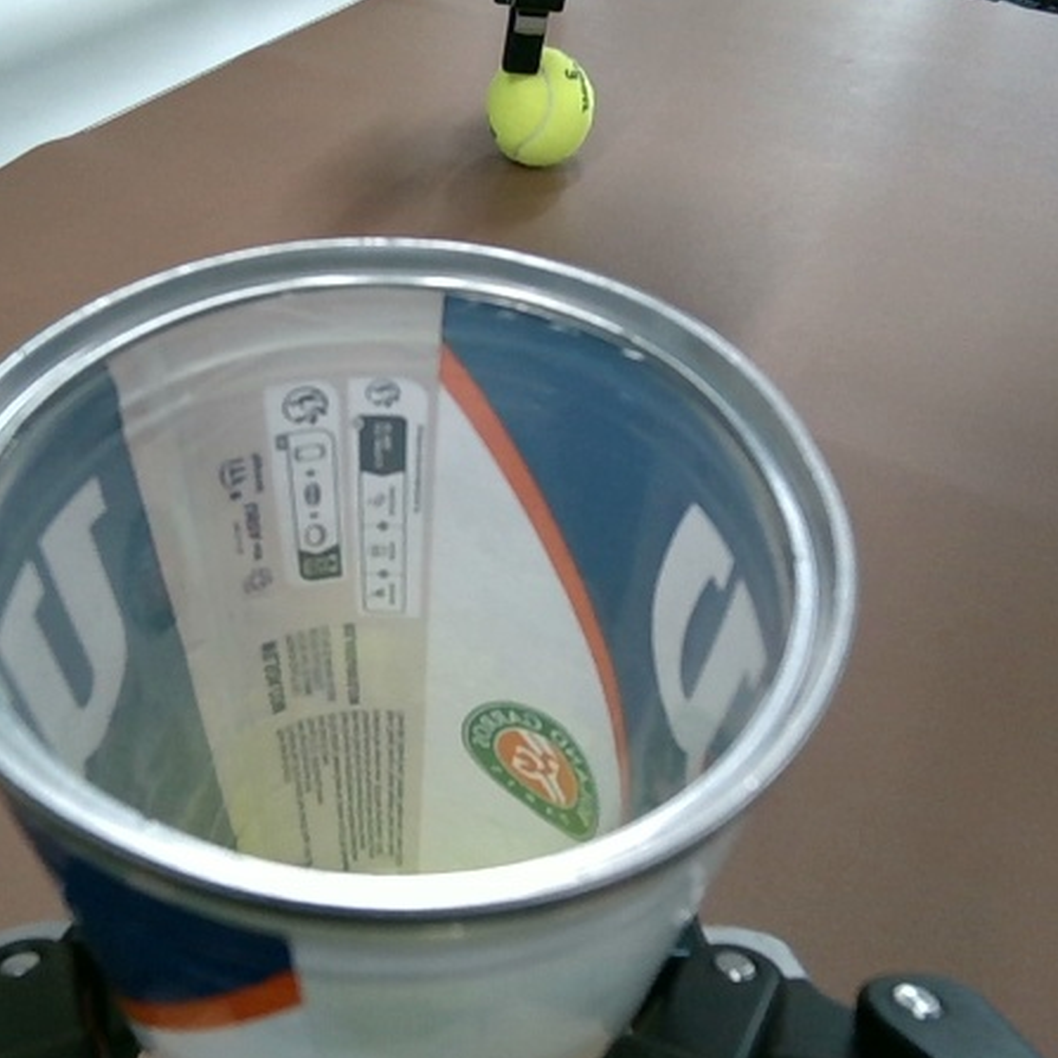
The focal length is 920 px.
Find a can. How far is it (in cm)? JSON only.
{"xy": [375, 595], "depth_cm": 17.1}
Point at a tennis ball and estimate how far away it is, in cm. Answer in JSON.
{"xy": [543, 110], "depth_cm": 54.9}
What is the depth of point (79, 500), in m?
0.130
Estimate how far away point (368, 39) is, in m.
0.713
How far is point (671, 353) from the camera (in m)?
0.131
